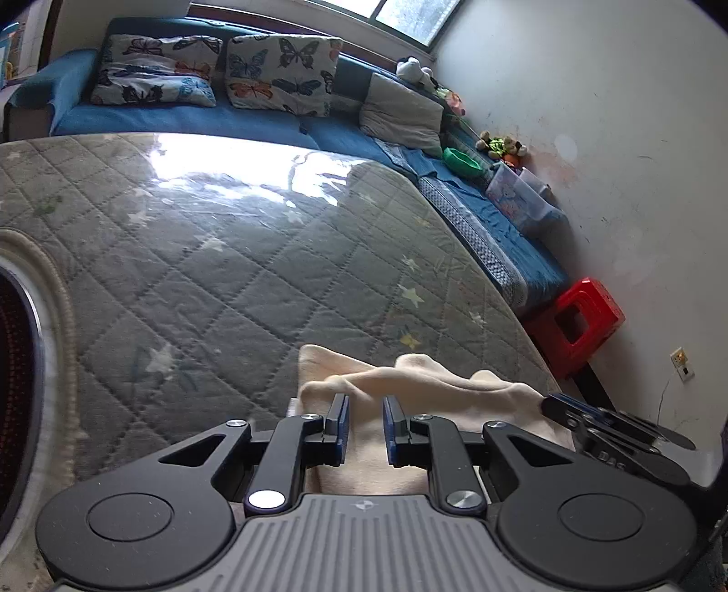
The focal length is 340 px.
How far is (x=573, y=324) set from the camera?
148.9 centimetres

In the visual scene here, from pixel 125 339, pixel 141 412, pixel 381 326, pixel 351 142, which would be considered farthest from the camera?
pixel 351 142

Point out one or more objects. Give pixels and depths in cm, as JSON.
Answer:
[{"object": "blue corner sofa", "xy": [319, 132], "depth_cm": 146.1}, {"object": "red stool", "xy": [578, 319], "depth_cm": 146.4}, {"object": "cream garment", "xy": [423, 387], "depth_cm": 20.8}, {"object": "grey quilted table cover", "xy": [228, 255], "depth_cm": 26.2}]

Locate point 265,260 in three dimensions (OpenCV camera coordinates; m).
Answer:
(-0.085, -0.049, 0.278)

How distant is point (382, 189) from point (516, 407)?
0.369m

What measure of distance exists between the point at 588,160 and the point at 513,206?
58.8cm

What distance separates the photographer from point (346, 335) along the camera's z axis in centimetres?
26.6

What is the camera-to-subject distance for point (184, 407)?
16.6 cm

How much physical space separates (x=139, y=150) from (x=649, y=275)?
2.039 m

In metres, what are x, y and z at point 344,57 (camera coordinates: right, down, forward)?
(-0.119, -1.551, 1.580)

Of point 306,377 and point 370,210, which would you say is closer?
point 306,377

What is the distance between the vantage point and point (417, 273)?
37.0cm

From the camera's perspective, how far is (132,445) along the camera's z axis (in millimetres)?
137

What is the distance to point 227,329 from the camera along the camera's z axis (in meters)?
0.217

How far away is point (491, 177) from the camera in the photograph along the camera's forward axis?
1858 millimetres

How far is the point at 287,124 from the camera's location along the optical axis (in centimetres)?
137.7

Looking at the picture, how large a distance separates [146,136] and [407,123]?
1924 millimetres

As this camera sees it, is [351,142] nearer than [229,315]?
No
